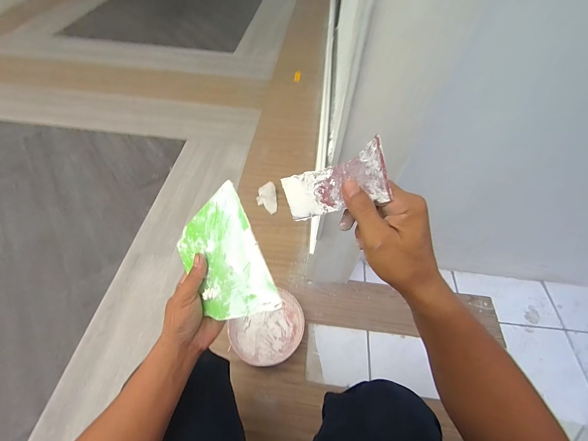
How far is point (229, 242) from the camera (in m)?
0.350
